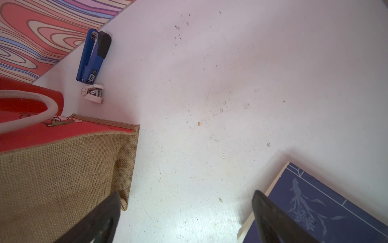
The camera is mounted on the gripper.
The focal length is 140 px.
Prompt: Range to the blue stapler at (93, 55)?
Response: 0.398 metres.

